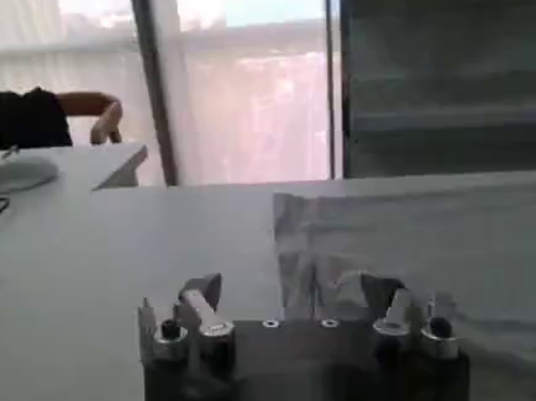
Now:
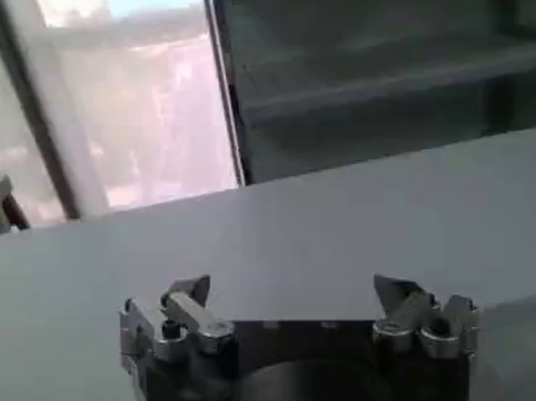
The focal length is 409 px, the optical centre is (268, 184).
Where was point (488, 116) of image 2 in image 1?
out of view
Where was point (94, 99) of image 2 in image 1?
[211, 98]
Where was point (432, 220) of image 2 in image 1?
[535, 227]
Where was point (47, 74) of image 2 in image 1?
[175, 71]
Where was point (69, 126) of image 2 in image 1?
[185, 119]
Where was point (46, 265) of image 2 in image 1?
[180, 212]
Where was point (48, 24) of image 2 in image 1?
[182, 31]
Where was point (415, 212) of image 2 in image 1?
[517, 219]
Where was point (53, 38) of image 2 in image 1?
[184, 44]
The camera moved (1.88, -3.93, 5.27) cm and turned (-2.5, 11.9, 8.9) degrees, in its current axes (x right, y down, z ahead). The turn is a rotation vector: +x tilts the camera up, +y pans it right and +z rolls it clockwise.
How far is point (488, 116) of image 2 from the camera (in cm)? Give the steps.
Match in image 1: out of view, so can't triangulate
Depth by eye: about 146.4 cm
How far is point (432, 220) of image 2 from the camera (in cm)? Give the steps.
Match in image 1: (535, 227)
Lens distortion: small
With the camera's turn undone = (535, 227) rotated by (2.5, -11.9, -8.9) degrees = (429, 174)
Parallax in y = 174 - 220 = -46 px
Pixels from centre = 174 - 184 = -10 px
Depth = (focal length * move down - pixels from centre * move ahead) / parallax = (409 * (-3.93) - (-10) * 5.27) / (-46) = (-1607.37 - (-52.7)) / (-46) = -1554.67 / (-46) = 33.8 cm
